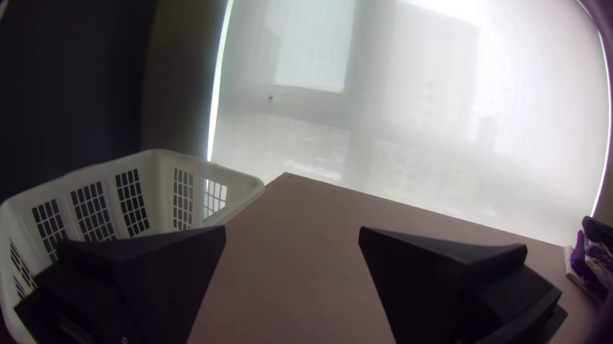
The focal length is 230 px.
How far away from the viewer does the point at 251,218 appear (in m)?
0.36

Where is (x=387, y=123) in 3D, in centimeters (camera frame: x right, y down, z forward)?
(24.1, -14.2, 63.0)

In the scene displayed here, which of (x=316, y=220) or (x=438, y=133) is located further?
(x=438, y=133)

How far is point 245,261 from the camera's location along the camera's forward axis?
10.38 inches

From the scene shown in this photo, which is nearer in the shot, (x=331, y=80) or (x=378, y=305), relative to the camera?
(x=378, y=305)

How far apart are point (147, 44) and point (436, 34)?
4.166 ft

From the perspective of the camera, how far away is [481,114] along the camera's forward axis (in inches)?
21.24

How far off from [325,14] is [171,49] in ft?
2.30

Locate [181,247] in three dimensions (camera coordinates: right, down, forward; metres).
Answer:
(-0.041, 0.025, 0.063)

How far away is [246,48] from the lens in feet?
2.27

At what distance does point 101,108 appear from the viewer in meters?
0.66

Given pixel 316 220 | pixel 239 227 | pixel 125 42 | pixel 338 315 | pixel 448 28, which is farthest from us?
pixel 125 42

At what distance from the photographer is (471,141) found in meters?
0.57

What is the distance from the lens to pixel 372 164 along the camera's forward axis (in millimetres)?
667

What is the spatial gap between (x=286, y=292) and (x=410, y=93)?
618 millimetres

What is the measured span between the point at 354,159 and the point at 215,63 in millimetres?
620

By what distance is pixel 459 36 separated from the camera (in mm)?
498

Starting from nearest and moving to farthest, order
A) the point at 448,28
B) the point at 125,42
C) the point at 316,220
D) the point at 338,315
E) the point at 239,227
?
the point at 338,315 < the point at 239,227 < the point at 316,220 < the point at 448,28 < the point at 125,42

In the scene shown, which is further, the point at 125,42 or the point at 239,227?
the point at 125,42

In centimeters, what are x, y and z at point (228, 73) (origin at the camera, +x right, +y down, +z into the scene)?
(-28.0, -36.2, 73.4)

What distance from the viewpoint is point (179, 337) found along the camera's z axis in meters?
0.06

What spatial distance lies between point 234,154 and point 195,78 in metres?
0.36

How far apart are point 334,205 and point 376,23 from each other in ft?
1.84
